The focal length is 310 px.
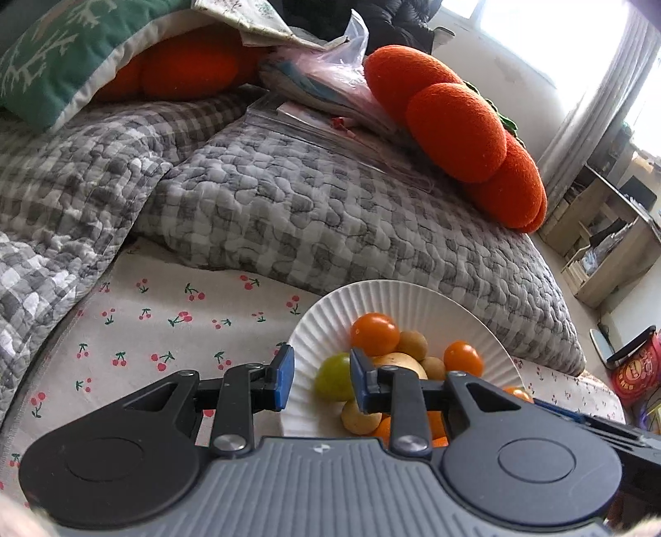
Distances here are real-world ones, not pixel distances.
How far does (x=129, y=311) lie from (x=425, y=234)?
264 millimetres

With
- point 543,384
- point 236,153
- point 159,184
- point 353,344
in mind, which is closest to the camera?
point 353,344

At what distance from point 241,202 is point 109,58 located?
0.218 metres

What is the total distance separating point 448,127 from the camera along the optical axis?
284 millimetres

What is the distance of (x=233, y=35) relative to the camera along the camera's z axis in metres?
0.309

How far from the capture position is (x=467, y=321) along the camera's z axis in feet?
0.826

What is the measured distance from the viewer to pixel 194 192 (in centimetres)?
22.6

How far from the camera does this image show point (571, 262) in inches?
60.73

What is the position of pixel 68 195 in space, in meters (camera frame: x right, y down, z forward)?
(-0.204, -0.071, 0.178)

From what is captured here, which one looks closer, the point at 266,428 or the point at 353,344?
the point at 266,428

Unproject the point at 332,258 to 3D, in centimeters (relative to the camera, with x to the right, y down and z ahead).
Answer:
(0.9, -2.0, 25.3)

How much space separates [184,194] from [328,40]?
2.620 feet

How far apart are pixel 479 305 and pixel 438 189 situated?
0.559 feet

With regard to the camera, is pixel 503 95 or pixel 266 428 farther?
pixel 503 95

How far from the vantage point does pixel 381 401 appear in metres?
0.098

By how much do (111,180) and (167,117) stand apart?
0.136 metres

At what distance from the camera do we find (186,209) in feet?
0.736

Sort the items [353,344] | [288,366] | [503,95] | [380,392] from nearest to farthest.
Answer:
[380,392], [288,366], [353,344], [503,95]

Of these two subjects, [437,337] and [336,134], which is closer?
[437,337]

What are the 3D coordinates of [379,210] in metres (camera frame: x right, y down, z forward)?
(0.053, -0.065, 0.272)

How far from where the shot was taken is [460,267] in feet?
0.912

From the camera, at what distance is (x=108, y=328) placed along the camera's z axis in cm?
18.2

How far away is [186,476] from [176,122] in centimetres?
35.8
